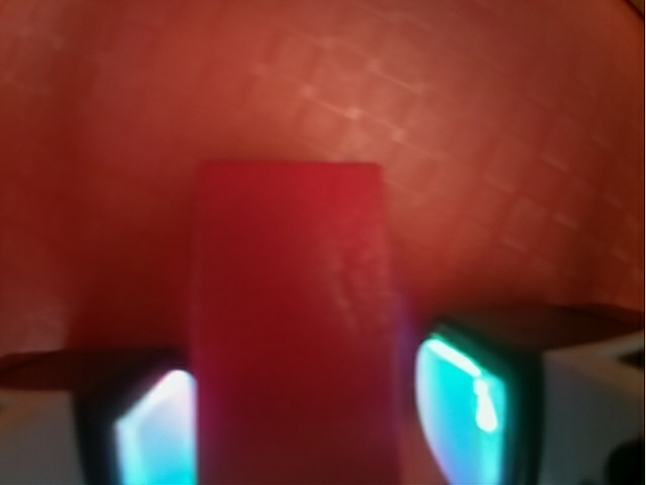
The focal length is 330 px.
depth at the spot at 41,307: 6.3 cm
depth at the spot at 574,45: 6.0 cm
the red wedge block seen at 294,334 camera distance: 5.2 cm
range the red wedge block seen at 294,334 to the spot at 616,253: 7.4 cm
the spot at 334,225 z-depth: 5.4 cm
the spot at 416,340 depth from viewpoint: 6.8 cm
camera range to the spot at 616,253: 6.8 cm
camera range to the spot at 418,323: 6.8 cm
